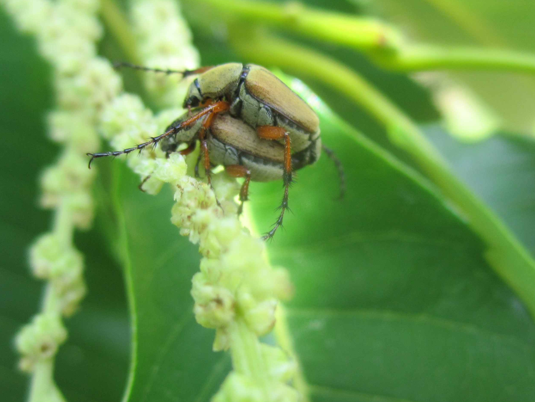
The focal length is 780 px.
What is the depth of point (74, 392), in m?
0.062
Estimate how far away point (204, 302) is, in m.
0.038
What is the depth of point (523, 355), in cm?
5.3
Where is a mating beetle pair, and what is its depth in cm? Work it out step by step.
Position in the image: (243, 128)
Opposite edges: (119, 63), (340, 165)
Size in the image = sqrt((340 - 119)^2 + (165 - 63)^2) = 243 px
Actual size: about 1.6 cm
Distance from the camera = focal length * actual size / size in the image = 780 * 1.6 / 243 = 5.1 cm
